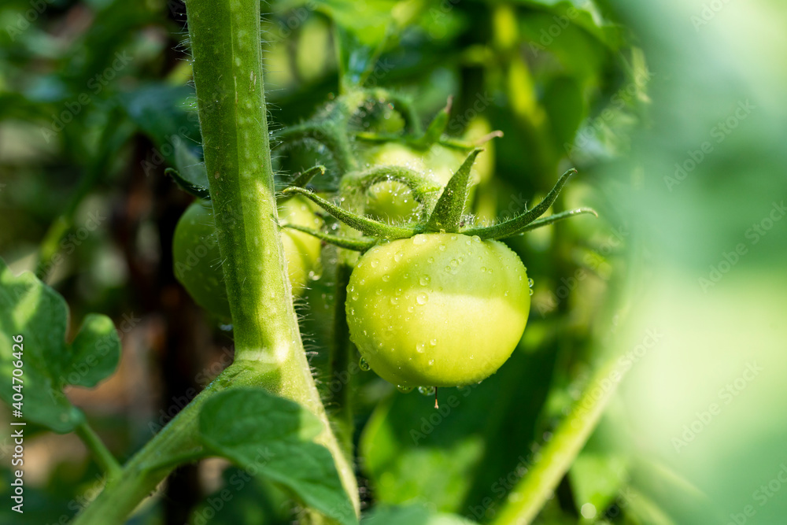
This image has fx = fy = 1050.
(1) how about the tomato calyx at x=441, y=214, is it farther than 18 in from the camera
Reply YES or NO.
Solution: NO
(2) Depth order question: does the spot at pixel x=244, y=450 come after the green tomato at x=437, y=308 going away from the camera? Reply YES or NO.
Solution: NO
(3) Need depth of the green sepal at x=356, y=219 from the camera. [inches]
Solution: about 9.9 in
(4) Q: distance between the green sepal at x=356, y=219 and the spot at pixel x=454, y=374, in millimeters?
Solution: about 44 mm
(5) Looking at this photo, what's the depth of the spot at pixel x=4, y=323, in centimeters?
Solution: about 24.5 cm
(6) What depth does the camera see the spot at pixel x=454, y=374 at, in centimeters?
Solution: about 24.9 cm
